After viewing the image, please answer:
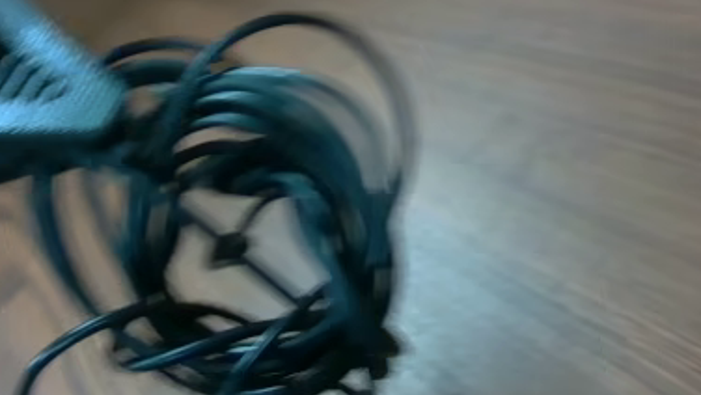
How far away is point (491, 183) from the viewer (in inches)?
14.96

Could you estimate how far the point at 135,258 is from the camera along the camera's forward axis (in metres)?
0.153

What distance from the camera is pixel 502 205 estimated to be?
367 millimetres

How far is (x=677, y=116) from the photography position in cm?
35.1

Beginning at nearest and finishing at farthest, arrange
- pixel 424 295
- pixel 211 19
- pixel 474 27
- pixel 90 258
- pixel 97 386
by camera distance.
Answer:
pixel 424 295, pixel 97 386, pixel 474 27, pixel 90 258, pixel 211 19

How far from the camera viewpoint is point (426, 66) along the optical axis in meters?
0.473

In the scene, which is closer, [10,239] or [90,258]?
[90,258]

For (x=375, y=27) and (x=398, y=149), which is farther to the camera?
(x=375, y=27)

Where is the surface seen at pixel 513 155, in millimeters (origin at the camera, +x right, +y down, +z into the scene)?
(104, -26, 386)

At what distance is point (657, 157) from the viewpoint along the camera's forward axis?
13.42 inches

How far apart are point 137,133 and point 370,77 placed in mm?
361

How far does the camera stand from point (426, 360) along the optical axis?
32.7cm

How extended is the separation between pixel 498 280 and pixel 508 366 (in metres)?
0.051

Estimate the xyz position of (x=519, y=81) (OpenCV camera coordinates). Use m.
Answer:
(0.117, -0.080, 0.421)

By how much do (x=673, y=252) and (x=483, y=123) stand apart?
0.497 feet

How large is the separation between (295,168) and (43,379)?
402 millimetres

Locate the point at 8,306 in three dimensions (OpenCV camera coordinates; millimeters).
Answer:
(-300, 96, 526)

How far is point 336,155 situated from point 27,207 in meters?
0.562

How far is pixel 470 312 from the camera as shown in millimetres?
333

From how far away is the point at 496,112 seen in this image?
41.3 centimetres

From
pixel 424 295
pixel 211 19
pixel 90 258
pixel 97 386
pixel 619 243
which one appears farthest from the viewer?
pixel 211 19

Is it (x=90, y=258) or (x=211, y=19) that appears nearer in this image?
(x=90, y=258)

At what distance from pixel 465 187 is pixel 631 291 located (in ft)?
0.399
